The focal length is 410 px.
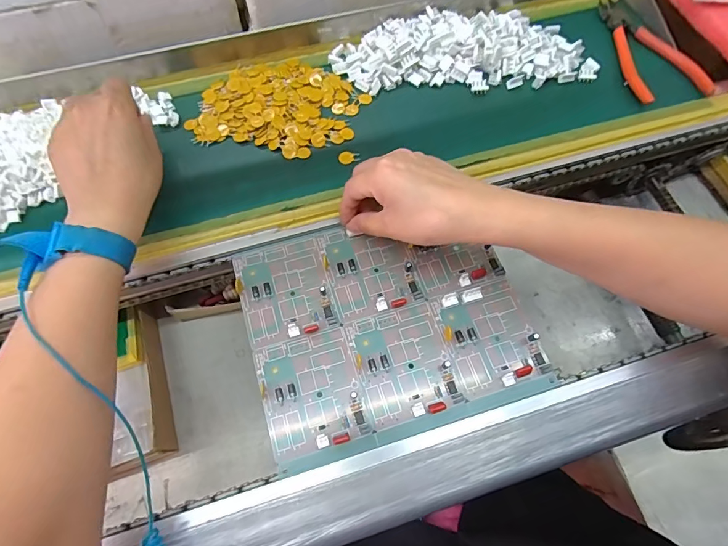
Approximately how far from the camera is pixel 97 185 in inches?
10.70

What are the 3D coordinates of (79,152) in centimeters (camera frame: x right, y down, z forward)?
(-19.3, -8.2, 27.3)

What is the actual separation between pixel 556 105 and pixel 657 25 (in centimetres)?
14.9

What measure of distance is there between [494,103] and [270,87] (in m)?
0.222

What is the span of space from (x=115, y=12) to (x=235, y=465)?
449 millimetres

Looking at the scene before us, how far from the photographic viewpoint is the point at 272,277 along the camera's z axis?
1.119ft

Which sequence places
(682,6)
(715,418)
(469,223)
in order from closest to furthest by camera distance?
(469,223)
(715,418)
(682,6)

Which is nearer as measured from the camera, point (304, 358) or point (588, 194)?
point (304, 358)

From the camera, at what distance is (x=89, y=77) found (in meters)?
0.381

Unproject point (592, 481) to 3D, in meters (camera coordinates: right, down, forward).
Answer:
(0.318, 0.292, 0.586)

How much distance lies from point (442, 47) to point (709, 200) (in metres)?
0.376

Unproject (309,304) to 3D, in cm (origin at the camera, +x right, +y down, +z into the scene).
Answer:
(-4.5, 2.6, 33.3)

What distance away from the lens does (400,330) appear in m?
0.331

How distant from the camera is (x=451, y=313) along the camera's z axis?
33.7cm

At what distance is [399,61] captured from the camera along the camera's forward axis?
1.327 feet

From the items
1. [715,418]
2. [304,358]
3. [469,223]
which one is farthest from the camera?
[715,418]

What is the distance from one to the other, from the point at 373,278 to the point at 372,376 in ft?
0.265

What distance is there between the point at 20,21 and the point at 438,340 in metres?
0.479

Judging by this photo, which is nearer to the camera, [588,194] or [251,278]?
[251,278]

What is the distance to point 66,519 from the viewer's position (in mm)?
199

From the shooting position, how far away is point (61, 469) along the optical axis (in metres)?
0.203

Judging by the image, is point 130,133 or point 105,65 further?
point 105,65

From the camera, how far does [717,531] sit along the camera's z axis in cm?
48.3
